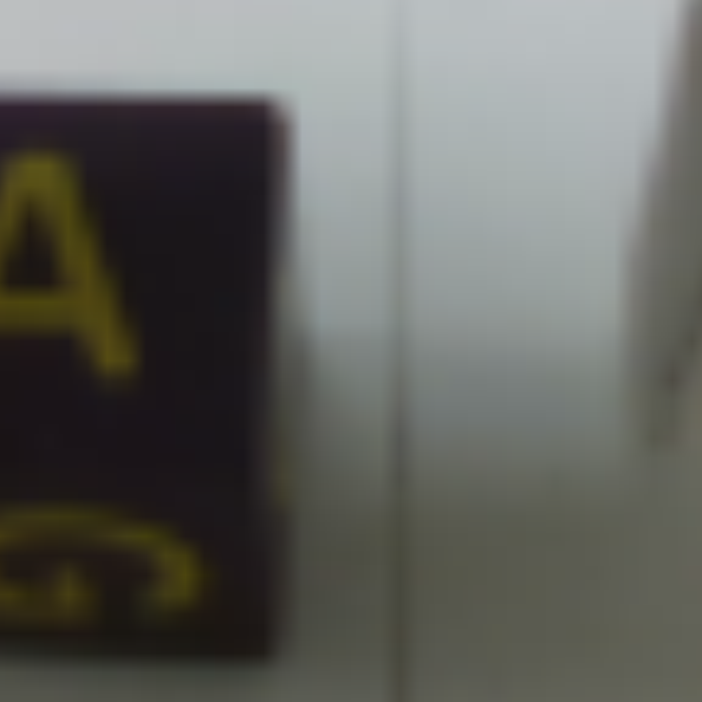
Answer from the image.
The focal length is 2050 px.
(1) Which of the surface at <458, 458> and the surface at <87, 9> is the camera farther from? Answer in a sentence.
Solution: Of the surface at <458, 458> and the surface at <87, 9>, the more remote from the camera is the surface at <87, 9>.
(2) What's the 3D distance the surface at <458, 458> to the surface at <360, 185>? Use centimetres. Answer in a sentence.
Solution: A straight line from the surface at <458, 458> to the surface at <360, 185> would be 3cm long.
(3) Please report the distance between the lens and the surface at <165, 321>. Use centimetres. Tell me briefly.
Solution: The camera is separated from the surface at <165, 321> by 15cm.
